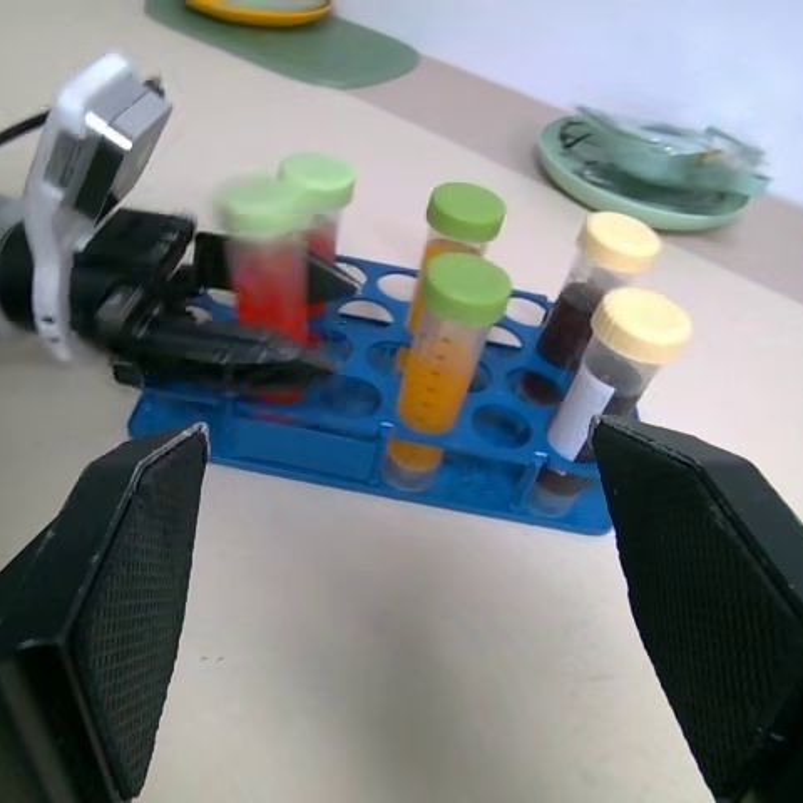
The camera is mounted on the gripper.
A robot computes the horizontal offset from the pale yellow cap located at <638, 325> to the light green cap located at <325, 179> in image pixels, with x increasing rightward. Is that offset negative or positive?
negative
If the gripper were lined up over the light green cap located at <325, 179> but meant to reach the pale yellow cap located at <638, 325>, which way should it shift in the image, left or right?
right
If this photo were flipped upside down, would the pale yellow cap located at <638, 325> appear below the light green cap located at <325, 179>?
no
